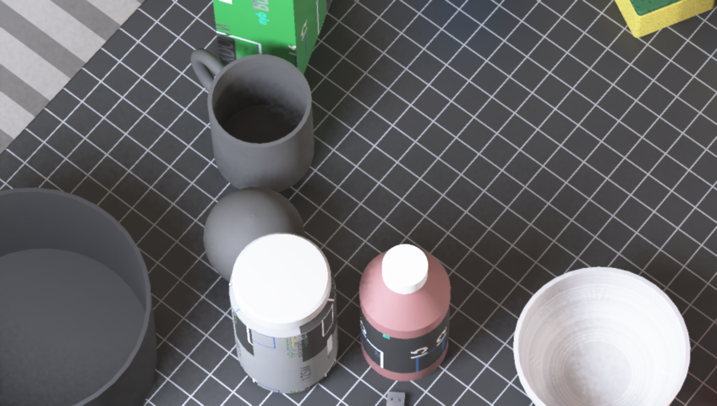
Can you estimate how far the bowl at (601, 342) is from the mug at (258, 119)? (Unit: metres) A rough figure will do.
0.3
how far away is the bowl at (601, 342) from the camera in this shot
(Unit: metres) A rough figure will do.
2.2
the depth at the spot at (180, 10)? (Unit: metres) A rough figure will do.
2.3
How far away from the viewer does the jar at (284, 313) sit? (Unit: metres) A rough figure will do.
2.0
